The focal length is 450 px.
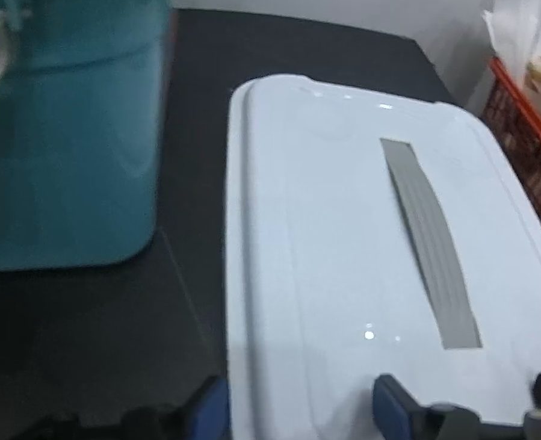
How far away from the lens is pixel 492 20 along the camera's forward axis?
1.158 feet

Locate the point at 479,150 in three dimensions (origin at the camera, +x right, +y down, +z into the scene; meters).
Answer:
(0.137, -0.050, 0.271)

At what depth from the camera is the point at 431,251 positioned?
20.5 cm

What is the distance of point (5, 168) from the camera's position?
133 millimetres

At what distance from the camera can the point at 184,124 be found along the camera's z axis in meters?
0.276

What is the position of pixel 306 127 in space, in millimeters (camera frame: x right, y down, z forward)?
(20, -55, 258)

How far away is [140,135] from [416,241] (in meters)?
0.136

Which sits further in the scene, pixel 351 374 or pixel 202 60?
pixel 202 60

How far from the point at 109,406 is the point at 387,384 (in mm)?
108

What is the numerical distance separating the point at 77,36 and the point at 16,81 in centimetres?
2.2

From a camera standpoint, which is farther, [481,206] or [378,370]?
[481,206]

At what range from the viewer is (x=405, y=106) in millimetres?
284

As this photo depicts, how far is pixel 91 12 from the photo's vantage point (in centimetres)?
9.9

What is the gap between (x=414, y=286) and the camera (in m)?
0.193

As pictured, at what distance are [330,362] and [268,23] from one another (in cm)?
35.0

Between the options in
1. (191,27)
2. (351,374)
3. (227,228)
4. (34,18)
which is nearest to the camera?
(34,18)

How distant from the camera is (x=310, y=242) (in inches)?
7.87

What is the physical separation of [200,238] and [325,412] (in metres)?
0.108

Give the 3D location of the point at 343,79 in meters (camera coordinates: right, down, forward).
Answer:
(0.059, -0.118, 0.354)

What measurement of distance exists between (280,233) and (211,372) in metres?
0.068

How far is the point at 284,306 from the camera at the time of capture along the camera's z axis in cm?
17.6

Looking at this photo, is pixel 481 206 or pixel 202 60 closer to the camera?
pixel 481 206

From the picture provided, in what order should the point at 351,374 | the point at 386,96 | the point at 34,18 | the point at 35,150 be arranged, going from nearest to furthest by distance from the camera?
the point at 34,18
the point at 35,150
the point at 351,374
the point at 386,96
